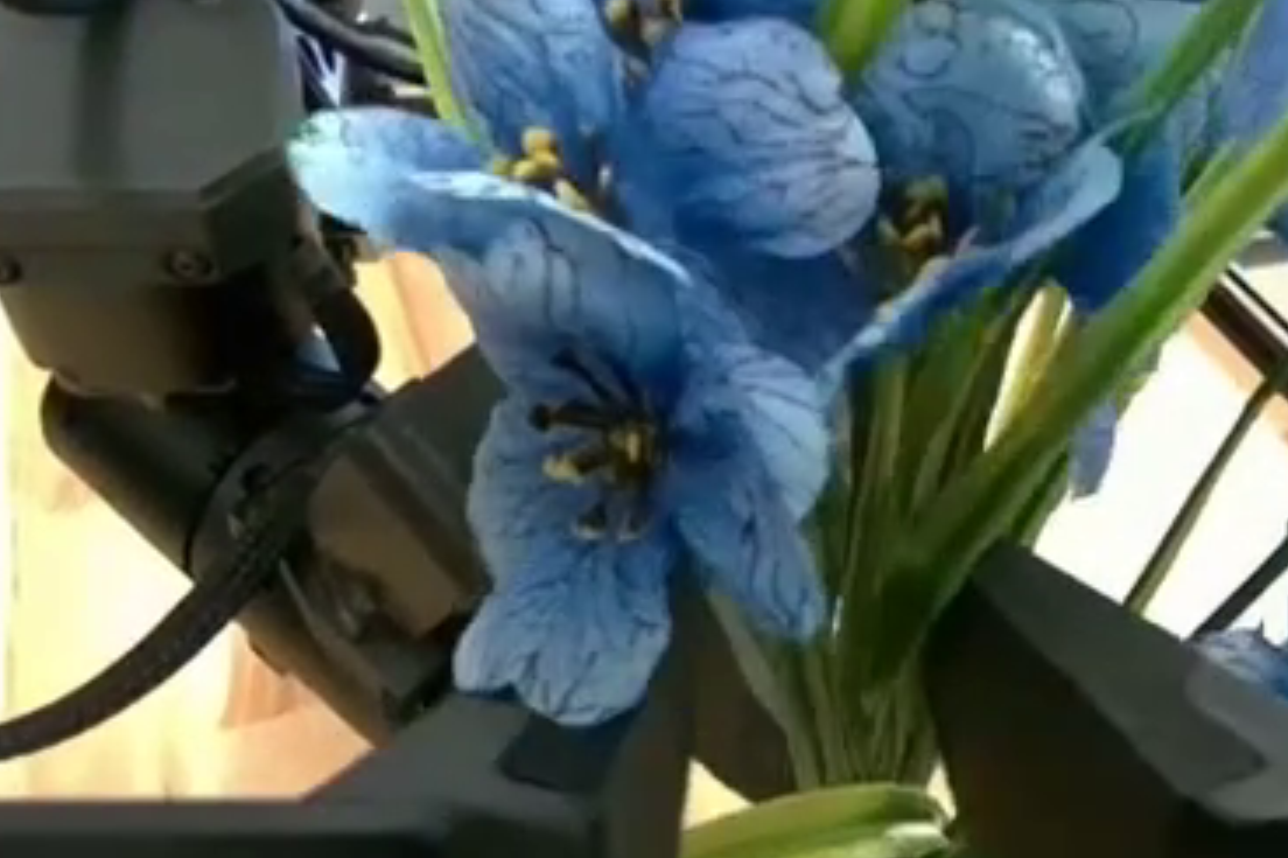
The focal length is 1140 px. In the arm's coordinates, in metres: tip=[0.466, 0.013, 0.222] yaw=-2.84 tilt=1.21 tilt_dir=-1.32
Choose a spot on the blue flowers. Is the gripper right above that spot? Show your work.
Blue flowers: pixel (659, 211)
Going straight down, the gripper lands at: (835, 565)
Gap right in the image ≈ -0.020 m
Gap up in the image ≈ 0.001 m
Image right, in the arm's axes = (cos(yaw), sin(yaw)) = (cos(-2.84), sin(-2.84)) = (-0.955, -0.297)
Image up, in the arm's axes = (-sin(yaw), cos(yaw)) = (0.297, -0.955)
Move = gap right × image right + gap up × image up = -0.020 × (-0.955, -0.297) + 0.001 × (0.297, -0.955) = (0.019, 0.005) m
Goal = tip + move = (0.466, 0.013) + (0.019, 0.005) = (0.485, 0.018) m
Distance to move = √(0.019² + 0.005²) = 0.01965 m
Lined up (within 0.02 m)? 0.01965 < 0.02, so yes
